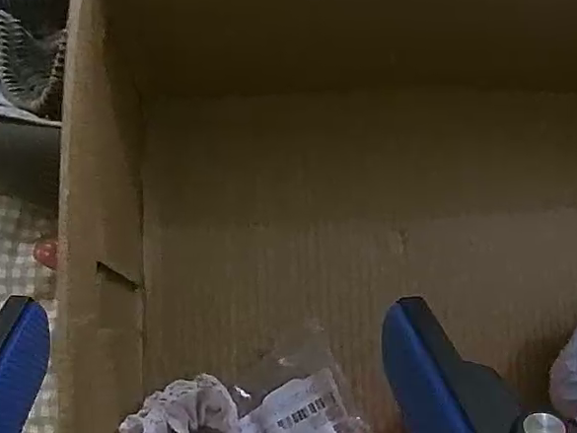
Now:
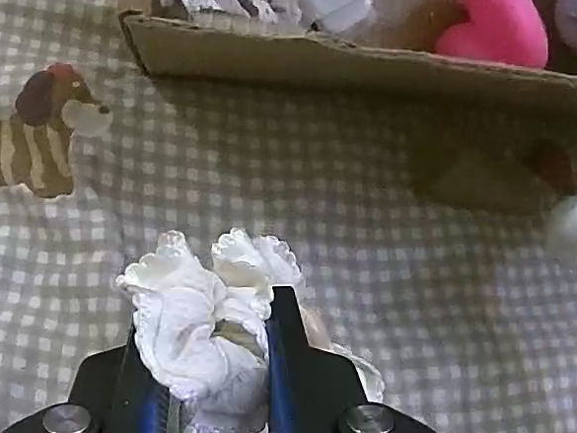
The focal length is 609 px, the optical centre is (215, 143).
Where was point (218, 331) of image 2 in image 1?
out of view
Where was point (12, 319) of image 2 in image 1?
out of view
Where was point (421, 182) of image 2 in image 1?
out of view
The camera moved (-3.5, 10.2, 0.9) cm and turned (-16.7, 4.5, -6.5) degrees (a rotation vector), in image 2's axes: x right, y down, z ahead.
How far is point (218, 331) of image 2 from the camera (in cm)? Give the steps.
In image 1: out of view, so can't triangulate
Estimated depth ≈ 10.8 cm
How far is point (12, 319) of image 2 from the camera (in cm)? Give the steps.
In image 1: out of view, so can't triangulate
Estimated depth ≈ 16.6 cm
